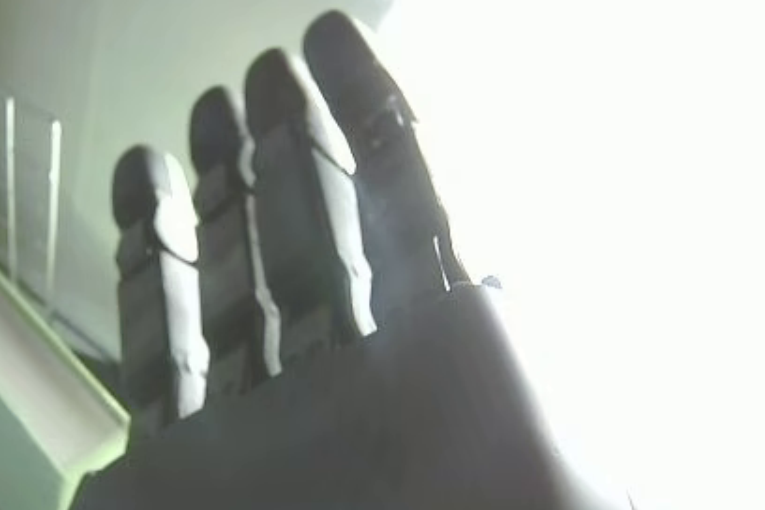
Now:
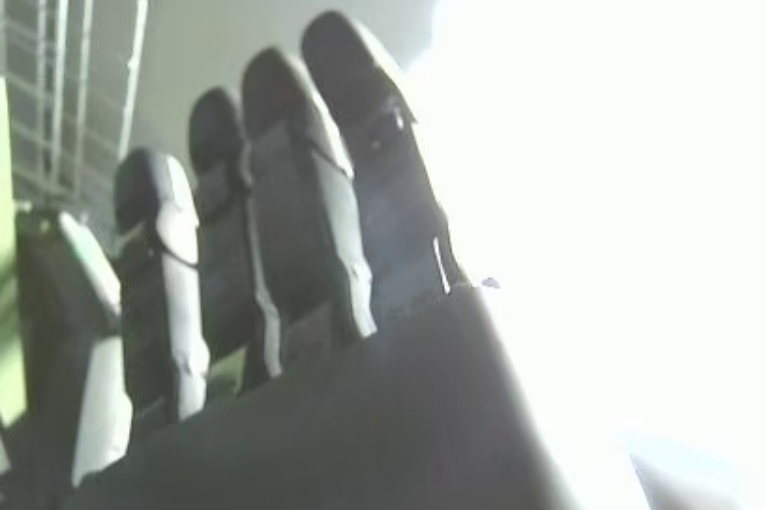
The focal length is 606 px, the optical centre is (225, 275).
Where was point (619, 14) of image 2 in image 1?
[490, 114]
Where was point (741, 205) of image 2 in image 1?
[622, 272]
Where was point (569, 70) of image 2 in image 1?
[453, 162]
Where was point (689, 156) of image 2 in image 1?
[569, 231]
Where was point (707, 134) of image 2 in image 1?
[582, 212]
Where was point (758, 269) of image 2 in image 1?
[648, 327]
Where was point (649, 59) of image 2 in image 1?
[521, 150]
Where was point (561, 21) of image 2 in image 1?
[441, 122]
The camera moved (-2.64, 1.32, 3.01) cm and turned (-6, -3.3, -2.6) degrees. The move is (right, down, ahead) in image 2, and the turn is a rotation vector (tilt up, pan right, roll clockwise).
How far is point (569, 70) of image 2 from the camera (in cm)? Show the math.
In image 1: (453, 162)
Lens distortion: small
With the camera's turn undone = (453, 162) rotated by (6, 3.3, 2.6) degrees = (507, 103)
Parallax in x = 507 - 569 = -62 px
Pixels from centre = 507 - 225 = 282 px
Depth = (focal length * move right - pixels from centre * move ahead) / parallax = (606 * (-2.64) - 282 * 3.01) / (-62) = (-1599.84 - 848.82) / (-62) = -2448.66 / (-62) = 39.5 cm
